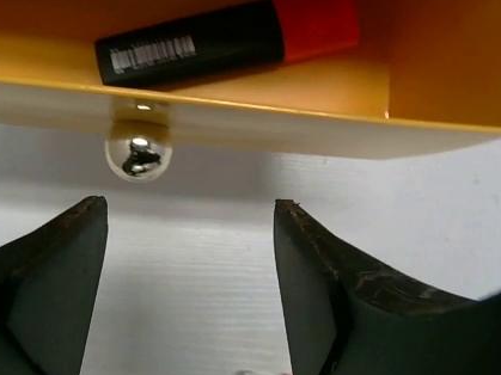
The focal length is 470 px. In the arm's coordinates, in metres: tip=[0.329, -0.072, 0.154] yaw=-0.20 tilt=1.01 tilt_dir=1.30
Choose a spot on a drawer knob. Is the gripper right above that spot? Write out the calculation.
Drawer knob: at (139, 155)
Going straight down, the gripper lands at: (171, 211)
Error right in the picture: about -0.016 m
Error up in the picture: about 0.016 m
Picture right, in the arm's axes = (cos(yaw), sin(yaw)) = (cos(-0.20), sin(-0.20)) = (0.980, -0.199)
Picture up, in the arm's axes = (-sin(yaw), cos(yaw)) = (0.199, 0.980)
Move = error right * picture right + error up * picture up = -0.016 * (0.980, -0.199) + 0.016 * (0.199, 0.980) = (-0.012, 0.019) m
Target = tip + move = (0.329, -0.072) + (-0.012, 0.019) = (0.317, -0.053) m
Length of the move = sqrt((-0.012)^2 + 0.019^2) = 0.022 m
Lined up (within 0.02 m)? 0.022 >= 0.02, so no
